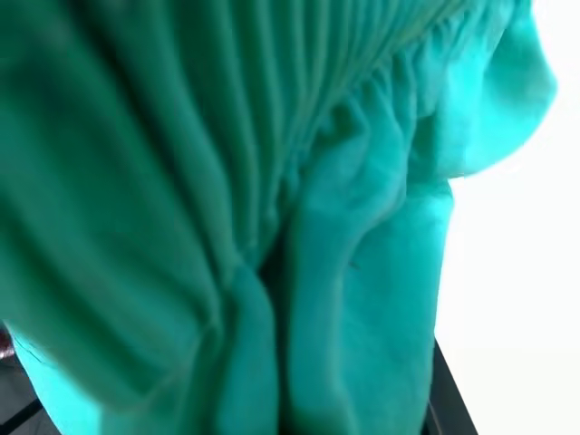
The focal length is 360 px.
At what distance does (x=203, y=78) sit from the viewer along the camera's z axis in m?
0.063

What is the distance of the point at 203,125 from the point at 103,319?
1.50 inches

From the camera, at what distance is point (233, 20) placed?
65mm

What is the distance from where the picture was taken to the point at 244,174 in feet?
0.237

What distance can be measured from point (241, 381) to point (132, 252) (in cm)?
3.2

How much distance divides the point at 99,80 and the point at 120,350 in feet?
0.149

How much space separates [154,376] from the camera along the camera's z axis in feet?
0.215

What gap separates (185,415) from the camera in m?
0.067

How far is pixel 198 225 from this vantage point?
6.6cm

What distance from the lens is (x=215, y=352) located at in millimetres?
69

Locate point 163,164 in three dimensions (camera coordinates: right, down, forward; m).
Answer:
(-0.021, -0.009, 0.062)

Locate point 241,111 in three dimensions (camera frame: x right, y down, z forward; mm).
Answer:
(-8, -20, 69)

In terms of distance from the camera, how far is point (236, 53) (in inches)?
2.59

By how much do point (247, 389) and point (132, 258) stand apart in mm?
33

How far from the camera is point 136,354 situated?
63mm

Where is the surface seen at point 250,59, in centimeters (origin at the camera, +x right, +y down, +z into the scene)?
(-0.7, -3.1, 6.9)
